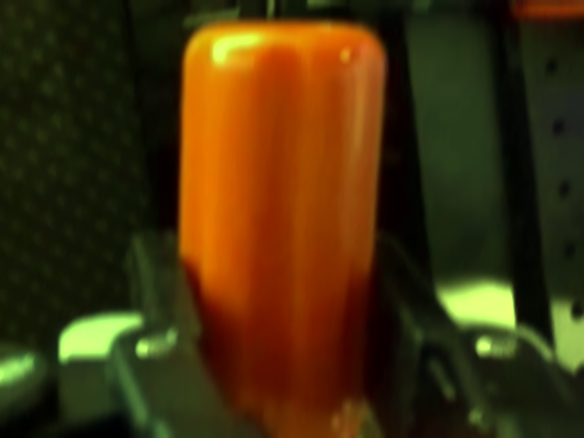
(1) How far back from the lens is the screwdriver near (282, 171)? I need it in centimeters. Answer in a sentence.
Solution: Measured from the camera, the screwdriver near (282, 171) is 14.3 cm away.
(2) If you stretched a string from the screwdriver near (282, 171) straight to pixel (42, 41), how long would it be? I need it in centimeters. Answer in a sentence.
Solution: Between the screwdriver near (282, 171) and pixel (42, 41), the distance is 97.9 cm.
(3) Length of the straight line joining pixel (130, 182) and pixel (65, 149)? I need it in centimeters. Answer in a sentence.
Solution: As the crow flies, pixel (130, 182) to pixel (65, 149) is 8.3 cm.
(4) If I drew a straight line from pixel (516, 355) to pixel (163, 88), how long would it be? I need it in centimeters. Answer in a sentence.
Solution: The vector from pixel (516, 355) to pixel (163, 88) has a length of 100.7 cm.
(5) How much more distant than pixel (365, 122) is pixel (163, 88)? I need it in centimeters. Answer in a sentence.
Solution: The depth gap between pixel (365, 122) and the farther pixel (163, 88) is 96.3 cm.
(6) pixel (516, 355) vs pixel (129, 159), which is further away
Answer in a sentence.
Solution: As for pixel (516, 355) and pixel (129, 159), the farther away is pixel (129, 159).
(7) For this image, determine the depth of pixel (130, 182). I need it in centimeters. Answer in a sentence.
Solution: Along the camera's viewing axis, pixel (130, 182) is 110.5 cm out.
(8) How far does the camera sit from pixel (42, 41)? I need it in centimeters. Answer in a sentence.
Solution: The distance between the lens and pixel (42, 41) is 106.4 cm.
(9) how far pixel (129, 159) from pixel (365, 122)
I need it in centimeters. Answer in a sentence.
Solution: In the real scene, pixel (129, 159) and pixel (365, 122) are separated by 97.6 cm, point to point.
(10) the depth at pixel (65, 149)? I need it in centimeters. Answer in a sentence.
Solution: Pixel (65, 149) is at a depth of 107.6 cm.
